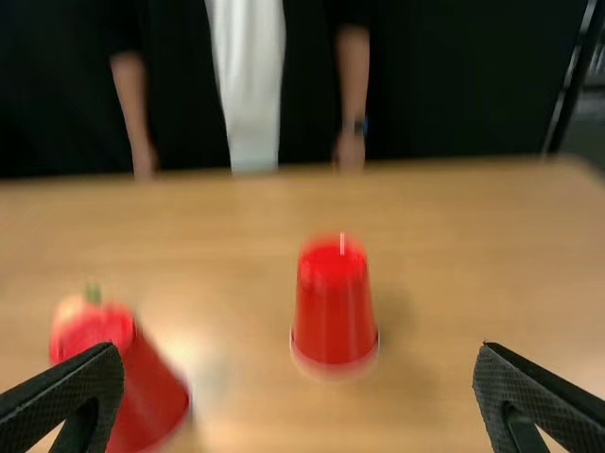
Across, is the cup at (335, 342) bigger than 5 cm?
yes
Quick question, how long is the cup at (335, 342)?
approximately 13.8 cm
